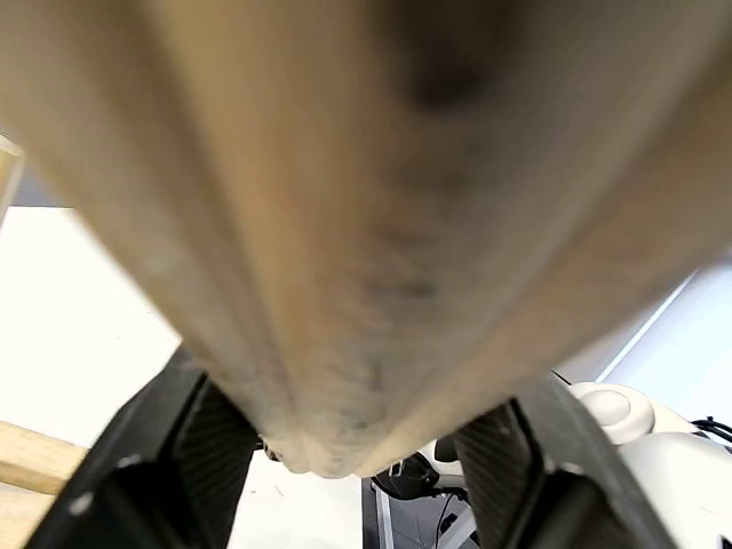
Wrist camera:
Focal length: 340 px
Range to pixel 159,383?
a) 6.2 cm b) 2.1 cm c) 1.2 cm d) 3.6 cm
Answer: a
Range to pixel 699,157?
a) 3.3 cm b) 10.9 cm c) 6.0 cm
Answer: a
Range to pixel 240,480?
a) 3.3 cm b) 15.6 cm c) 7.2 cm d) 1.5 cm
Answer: c
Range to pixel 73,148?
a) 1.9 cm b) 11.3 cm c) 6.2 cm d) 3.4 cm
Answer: d
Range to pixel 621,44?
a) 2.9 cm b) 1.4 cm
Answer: a
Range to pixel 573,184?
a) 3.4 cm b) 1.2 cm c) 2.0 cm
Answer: a
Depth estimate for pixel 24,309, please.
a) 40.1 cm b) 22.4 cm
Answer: a
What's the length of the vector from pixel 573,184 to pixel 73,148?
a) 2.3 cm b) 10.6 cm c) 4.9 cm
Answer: c
